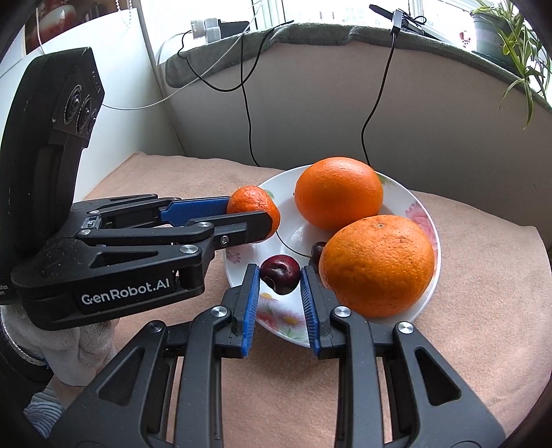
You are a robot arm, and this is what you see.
How far away does the spot at pixel <104, 178> sit from the point where this was shot? Answer: 35.5 centimeters
which one closer to camera, the flowered plate at <423, 221> or the dark cherry at <280, 274>? Answer: The dark cherry
Distance of the spot at pixel <211, 339> from the lens? Answer: 6.2 centimeters
What's the distance to the spot at pixel <386, 191> from the camera position? Answer: 18.7 centimeters
